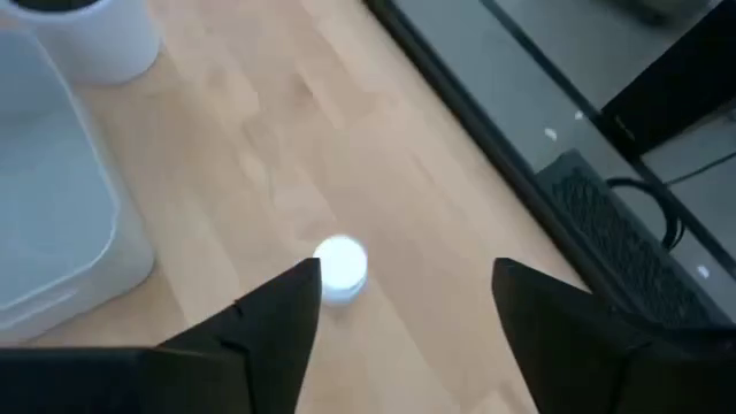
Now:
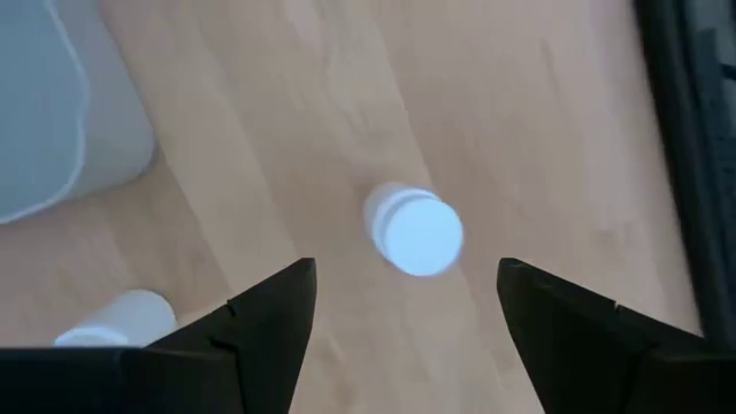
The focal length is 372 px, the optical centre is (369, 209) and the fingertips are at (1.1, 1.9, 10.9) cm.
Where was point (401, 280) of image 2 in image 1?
[352, 332]
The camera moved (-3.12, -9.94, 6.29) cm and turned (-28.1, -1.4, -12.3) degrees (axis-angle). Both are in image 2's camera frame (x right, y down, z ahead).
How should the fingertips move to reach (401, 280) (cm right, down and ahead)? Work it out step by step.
Same point in image 1: (352, 332)
Lens distortion: small
Without the rotation = (352, 332) rotated by (28.1, 1.4, 12.3) degrees = (356, 141)
Disparity in y = 141 - 280 = -139 px
Pixels from centre = 141 - 209 = -68 px
Depth = (focal length × move down - pixels from centre × move ahead) / disparity = (372 × (-9.94) - (-68) × 6.29) / (-139) = (-3697.68 - (-427.72)) / (-139) = -3269.96 / (-139) = 23.5 cm
Right of the camera = (x - centre x) × depth / focal length = (401 - 369) × 23.5 / 372 = 2.0 cm
Down from the camera = (y - centre y) × depth / focal length = (280 - 209) × 23.5 / 372 = 4.5 cm
Offset = (right, down, depth) - fingertips = (2.0, 4.5, 23.5) - (1.1, 1.9, 10.9) = (0.9, 2.6, 12.6) cm
Would the fingertips close on that exact spot? no
